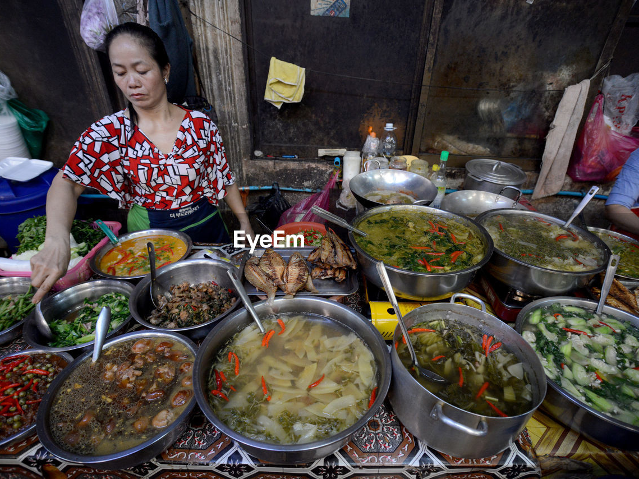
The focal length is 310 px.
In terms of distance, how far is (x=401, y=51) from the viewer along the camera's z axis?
514 centimetres

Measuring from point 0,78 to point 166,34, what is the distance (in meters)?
2.86

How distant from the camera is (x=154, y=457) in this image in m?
1.45

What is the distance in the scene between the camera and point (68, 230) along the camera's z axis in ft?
7.99

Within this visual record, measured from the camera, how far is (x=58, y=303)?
221 centimetres

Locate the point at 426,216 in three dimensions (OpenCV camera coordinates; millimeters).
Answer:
(927, -198, 2643)

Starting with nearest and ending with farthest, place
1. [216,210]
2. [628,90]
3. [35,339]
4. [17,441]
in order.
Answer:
1. [17,441]
2. [35,339]
3. [216,210]
4. [628,90]

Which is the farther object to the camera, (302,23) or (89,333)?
(302,23)

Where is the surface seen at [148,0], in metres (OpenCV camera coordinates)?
(-2.29, -3.20, 4.13)

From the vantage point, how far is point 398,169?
379cm

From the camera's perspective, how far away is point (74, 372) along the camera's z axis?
1694 mm

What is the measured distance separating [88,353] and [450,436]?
1.94 m

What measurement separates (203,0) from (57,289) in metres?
4.57

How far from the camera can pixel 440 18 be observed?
484cm

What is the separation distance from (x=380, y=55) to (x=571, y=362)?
17.0 feet

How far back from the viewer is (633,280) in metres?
2.18

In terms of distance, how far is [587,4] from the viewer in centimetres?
462

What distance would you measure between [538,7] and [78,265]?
6912mm

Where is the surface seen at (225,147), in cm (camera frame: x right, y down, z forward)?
(-173, -170, 569)

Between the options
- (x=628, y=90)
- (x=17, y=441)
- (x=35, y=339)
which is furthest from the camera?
(x=628, y=90)

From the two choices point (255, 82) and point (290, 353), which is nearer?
point (290, 353)

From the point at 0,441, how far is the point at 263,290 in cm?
141

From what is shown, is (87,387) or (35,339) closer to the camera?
(87,387)
